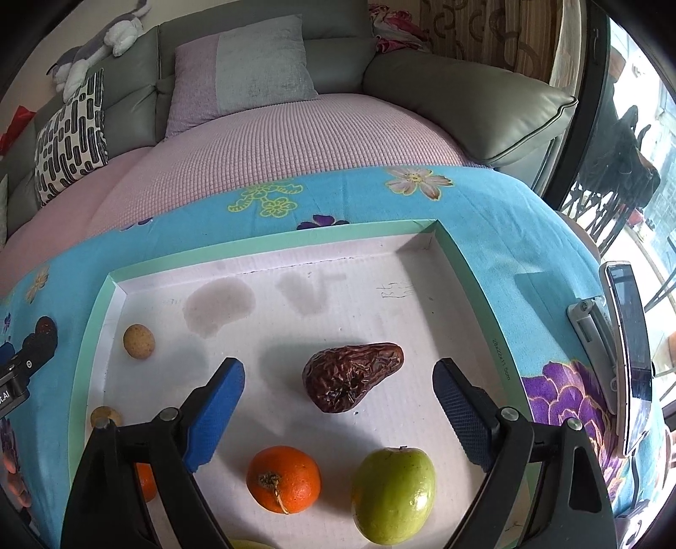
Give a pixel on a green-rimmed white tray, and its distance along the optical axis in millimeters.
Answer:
[464, 270], 159 millimeters

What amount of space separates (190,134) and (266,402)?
1.934 feet

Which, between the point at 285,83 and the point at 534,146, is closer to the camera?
the point at 534,146

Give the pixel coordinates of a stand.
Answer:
[595,346]

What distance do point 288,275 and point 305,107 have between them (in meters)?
0.46

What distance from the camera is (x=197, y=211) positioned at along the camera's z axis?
252mm

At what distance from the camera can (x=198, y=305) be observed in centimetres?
17.7

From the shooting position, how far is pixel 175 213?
0.838ft

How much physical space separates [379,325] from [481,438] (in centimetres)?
10.6

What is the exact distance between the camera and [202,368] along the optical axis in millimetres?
148

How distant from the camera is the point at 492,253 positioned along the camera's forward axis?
0.20m

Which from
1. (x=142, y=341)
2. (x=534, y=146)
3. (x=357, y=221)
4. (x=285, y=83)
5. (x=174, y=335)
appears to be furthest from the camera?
(x=285, y=83)

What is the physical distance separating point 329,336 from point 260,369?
48 millimetres

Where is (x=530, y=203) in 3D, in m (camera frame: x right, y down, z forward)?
(0.247, -0.111, 0.249)

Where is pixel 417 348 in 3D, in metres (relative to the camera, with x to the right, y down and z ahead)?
(0.051, 0.036, 0.154)

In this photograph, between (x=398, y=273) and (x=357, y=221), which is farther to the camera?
(x=357, y=221)

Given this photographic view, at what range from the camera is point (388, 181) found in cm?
26.5

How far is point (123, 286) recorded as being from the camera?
0.18 metres

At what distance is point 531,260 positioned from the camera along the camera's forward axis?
7.61 inches

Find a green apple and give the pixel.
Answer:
[392,494]
